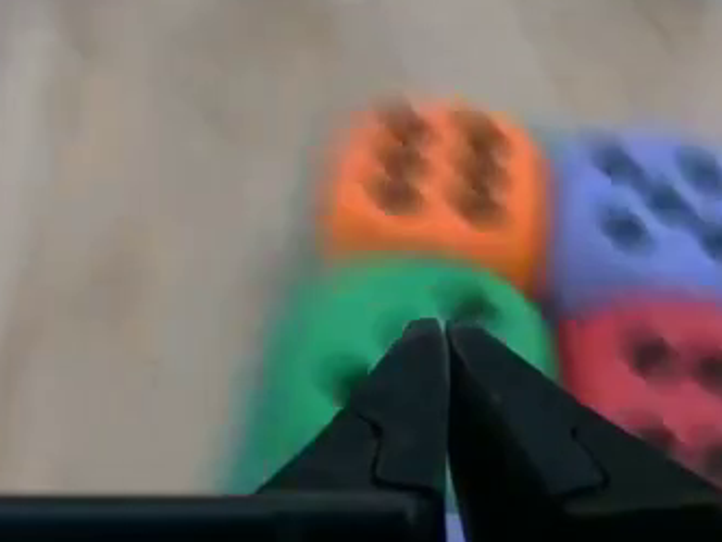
Depth to the surface at (42,386), please. Measure in cm.
=> 27.4 centimeters
What is the distance between the camera and the surface at (125,260)? Measure in cm.
=> 31.2 centimeters
Quick one: the surface at (716,286) or the surface at (212,205), which is farther out from the camera?
=> The surface at (212,205)
From the camera's point of view, which is nearer: the surface at (233,338) or the surface at (51,83)?
=> The surface at (233,338)
How far is the surface at (233,338) to the surface at (7,142)? Measure in cm.
=> 16.8 centimeters
From the camera, how far is the surface at (7,142)? Measure in cm.
=> 35.3 centimeters
Work out how far the surface at (51,83) is from the surface at (212,205). Measure in cm.
=> 13.0 centimeters
